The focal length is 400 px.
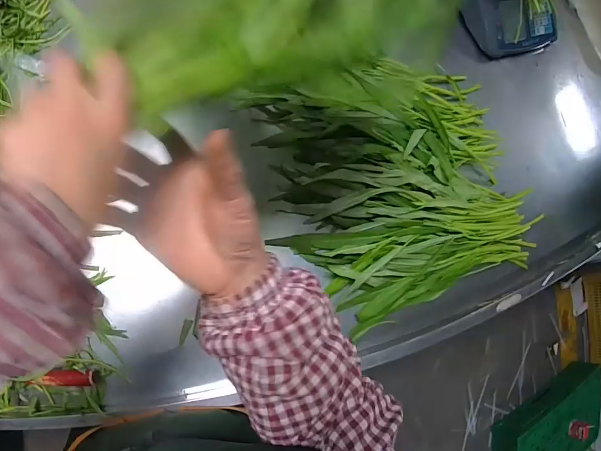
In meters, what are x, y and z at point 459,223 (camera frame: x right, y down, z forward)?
(0.257, -0.002, 0.588)

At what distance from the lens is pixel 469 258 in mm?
602

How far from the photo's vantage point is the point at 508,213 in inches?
24.63

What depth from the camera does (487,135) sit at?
25.41 inches

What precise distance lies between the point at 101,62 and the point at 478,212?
594 mm

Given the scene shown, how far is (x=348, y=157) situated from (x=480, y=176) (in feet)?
0.935

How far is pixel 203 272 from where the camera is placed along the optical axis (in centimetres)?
26.3

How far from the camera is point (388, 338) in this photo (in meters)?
0.581

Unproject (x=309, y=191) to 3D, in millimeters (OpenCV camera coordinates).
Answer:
(14, -49, 586)

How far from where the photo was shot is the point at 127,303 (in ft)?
1.717

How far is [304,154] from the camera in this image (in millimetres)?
603

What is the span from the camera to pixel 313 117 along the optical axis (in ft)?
2.017

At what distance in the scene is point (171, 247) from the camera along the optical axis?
260 millimetres

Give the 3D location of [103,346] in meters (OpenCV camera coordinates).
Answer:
(-0.275, 0.181, 0.500)
